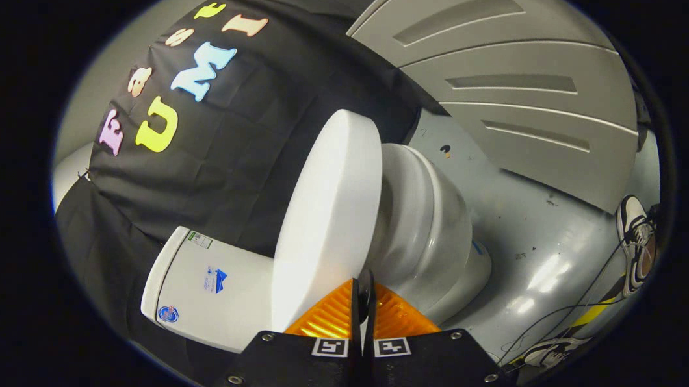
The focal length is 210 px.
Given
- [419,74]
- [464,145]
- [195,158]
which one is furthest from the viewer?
[195,158]

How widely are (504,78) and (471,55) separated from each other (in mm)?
53

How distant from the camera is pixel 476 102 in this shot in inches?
10.85

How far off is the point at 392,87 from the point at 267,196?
95.0cm

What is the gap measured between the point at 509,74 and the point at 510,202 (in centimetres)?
44.8

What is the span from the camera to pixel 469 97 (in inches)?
10.77

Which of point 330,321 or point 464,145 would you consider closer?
point 330,321

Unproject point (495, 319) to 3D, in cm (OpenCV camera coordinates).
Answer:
(34.9, 35.2, 32.1)

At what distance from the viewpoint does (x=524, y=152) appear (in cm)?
29.5

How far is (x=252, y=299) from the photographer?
1.246 feet

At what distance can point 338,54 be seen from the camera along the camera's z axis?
2.998ft

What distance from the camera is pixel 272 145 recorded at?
994 mm

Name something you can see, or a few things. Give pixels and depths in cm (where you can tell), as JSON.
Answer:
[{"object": "tank", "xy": [204, 289], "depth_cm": 32.7}, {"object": "grey ribbed panel", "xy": [496, 74], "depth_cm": 17.2}, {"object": "bowl", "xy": [425, 224]}, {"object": "toilet lid", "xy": [327, 217]}]

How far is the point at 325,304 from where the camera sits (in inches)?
4.16

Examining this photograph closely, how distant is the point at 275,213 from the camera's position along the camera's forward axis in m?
1.094

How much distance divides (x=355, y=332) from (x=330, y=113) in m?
1.070

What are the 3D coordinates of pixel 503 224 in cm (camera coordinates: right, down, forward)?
(41.9, 9.6, 44.7)

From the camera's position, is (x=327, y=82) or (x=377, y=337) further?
(x=327, y=82)
